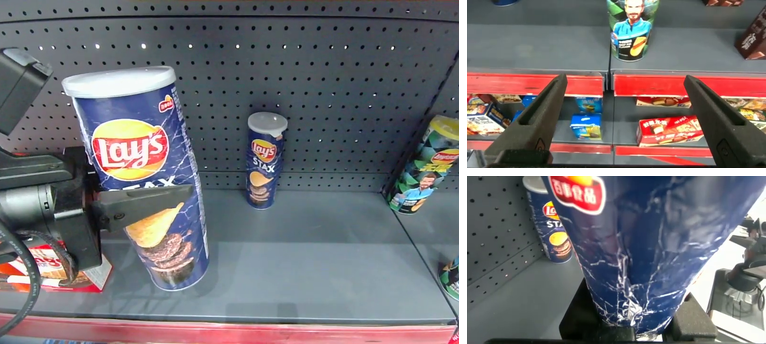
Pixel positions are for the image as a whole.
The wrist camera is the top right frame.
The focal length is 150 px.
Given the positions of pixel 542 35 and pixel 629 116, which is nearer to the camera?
pixel 542 35

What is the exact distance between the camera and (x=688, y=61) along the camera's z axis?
0.932 ft

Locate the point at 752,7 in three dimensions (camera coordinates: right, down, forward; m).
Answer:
(0.353, -0.196, 0.394)

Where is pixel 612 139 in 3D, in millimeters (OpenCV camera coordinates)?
(-10, 211, 587)

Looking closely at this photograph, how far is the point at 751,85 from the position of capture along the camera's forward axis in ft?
0.859

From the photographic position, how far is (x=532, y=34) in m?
0.333

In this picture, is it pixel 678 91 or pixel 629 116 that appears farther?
pixel 629 116

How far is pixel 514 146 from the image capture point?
6.5 cm

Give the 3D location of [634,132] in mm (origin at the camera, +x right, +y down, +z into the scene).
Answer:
(75, 190, 600)

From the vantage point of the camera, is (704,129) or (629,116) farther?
(629,116)

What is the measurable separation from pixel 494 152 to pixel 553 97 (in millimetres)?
40

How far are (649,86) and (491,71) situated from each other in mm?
275

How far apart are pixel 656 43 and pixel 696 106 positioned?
9.21 inches

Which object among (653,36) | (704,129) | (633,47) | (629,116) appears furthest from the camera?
(629,116)

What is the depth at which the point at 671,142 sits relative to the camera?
558 mm

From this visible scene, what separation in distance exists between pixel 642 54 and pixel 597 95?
0.366 ft

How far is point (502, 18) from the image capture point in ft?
1.208

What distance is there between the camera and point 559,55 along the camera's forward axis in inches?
11.64

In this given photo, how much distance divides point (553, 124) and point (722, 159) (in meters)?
0.097

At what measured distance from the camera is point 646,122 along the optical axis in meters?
0.517

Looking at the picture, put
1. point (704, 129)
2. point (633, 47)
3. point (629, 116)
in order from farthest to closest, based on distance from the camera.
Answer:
point (629, 116)
point (633, 47)
point (704, 129)

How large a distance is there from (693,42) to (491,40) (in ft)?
1.371

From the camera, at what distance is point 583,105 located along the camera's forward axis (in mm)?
595
